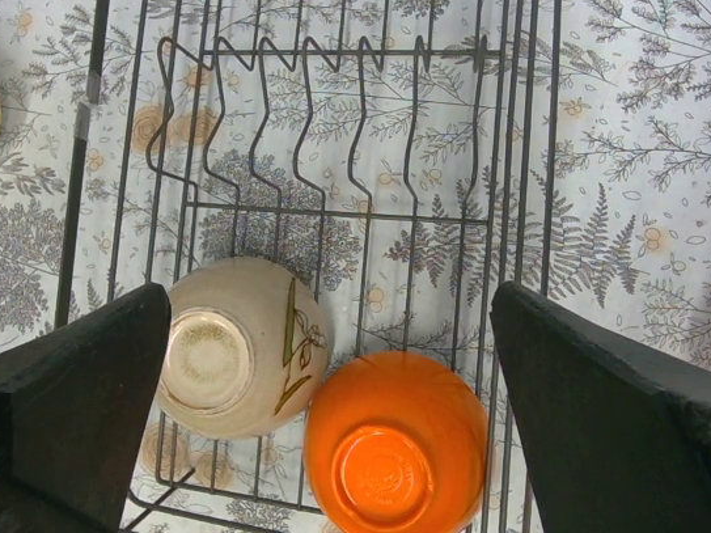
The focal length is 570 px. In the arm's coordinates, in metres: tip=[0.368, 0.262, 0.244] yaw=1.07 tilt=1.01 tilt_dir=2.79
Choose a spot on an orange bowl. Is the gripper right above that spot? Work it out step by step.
Orange bowl: pixel (394, 434)
Where the gripper would land: (415, 291)
Gap right in the picture ≈ -0.005 m
Gap up in the picture ≈ -0.074 m
Picture right, in the arm's axes = (cos(yaw), sin(yaw)) = (cos(1.07), sin(1.07)) = (0.480, 0.877)
Picture up, in the arm's axes = (-sin(yaw), cos(yaw)) = (-0.877, 0.480)
Move = gap right × picture right + gap up × picture up = -0.005 × (0.480, 0.877) + (-0.074) × (-0.877, 0.480) = (0.062, -0.040) m
Goal = tip + move = (0.368, 0.262) + (0.062, -0.040) = (0.430, 0.222) m
Distance to move = √(0.062² + (-0.040)²) = 0.074 m
Lined up (within 0.02 m)? 0.074 ≥ 0.02, so no
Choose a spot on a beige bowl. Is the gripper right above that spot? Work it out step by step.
Beige bowl: pixel (248, 352)
Where the gripper would land: (415, 291)
Gap right in the picture ≈ -0.084 m
Gap up in the picture ≈ -0.032 m
Picture right, in the arm's axes = (cos(yaw), sin(yaw)) = (cos(1.07), sin(1.07)) = (0.480, 0.877)
Picture up, in the arm's axes = (-sin(yaw), cos(yaw)) = (-0.877, 0.480)
Move = gap right × picture right + gap up × picture up = -0.084 × (0.480, 0.877) + (-0.032) × (-0.877, 0.480) = (-0.012, -0.089) m
Goal = tip + move = (0.368, 0.262) + (-0.012, -0.089) = (0.356, 0.173) m
Distance to move = √((-0.012)² + (-0.089)²) = 0.090 m
Lined up (within 0.02 m)? 0.090 ≥ 0.02, so no
